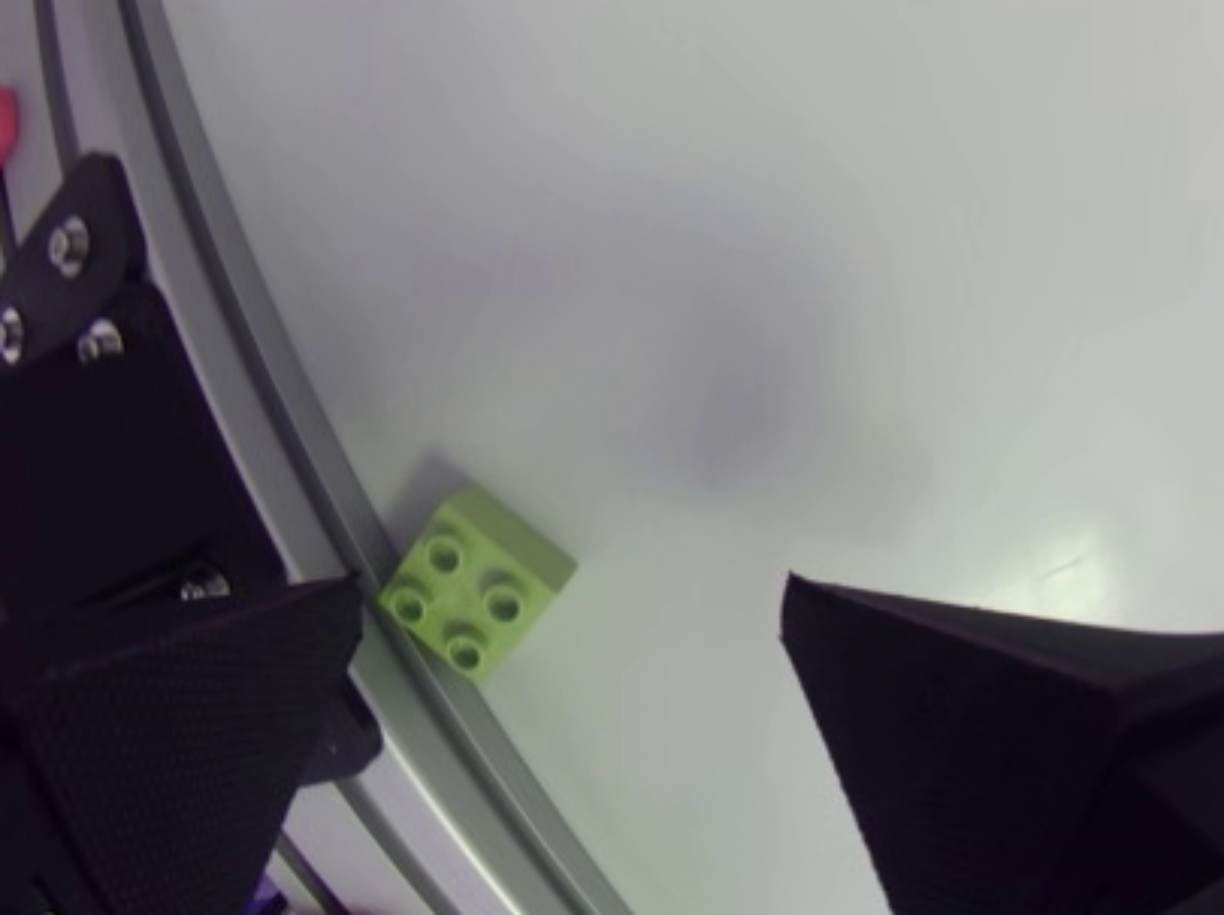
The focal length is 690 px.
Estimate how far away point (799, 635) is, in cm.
9.8
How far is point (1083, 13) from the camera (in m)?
0.11
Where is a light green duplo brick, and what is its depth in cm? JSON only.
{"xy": [482, 575], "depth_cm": 14.2}
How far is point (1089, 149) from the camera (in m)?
0.12
